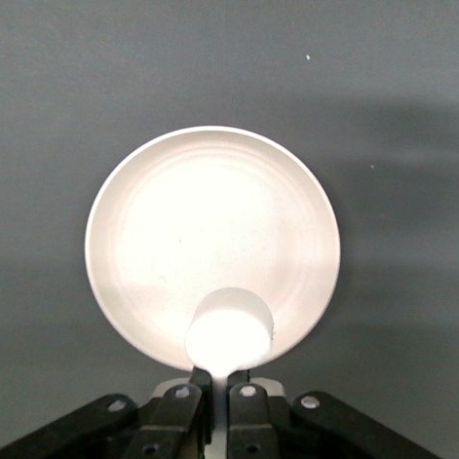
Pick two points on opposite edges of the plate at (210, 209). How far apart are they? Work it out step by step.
Physical size ≈ 19.5 cm
Opposite edges: (86, 260), (337, 232)
Size in the image = √((337 − 86)² + (260 − 232)²) = 253 px
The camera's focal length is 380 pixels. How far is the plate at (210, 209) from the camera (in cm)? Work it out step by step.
Depth = focal length × physical size ÷ size in the image = 380 × 19.5 ÷ 253 = 29.3 cm
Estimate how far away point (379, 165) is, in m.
0.309
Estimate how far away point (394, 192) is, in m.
0.314
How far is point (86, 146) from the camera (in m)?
0.301
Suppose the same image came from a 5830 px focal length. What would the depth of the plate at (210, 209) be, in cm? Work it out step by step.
Depth = focal length × physical size ÷ size in the image = 5830 × 19.5 ÷ 253 = 449.3 cm
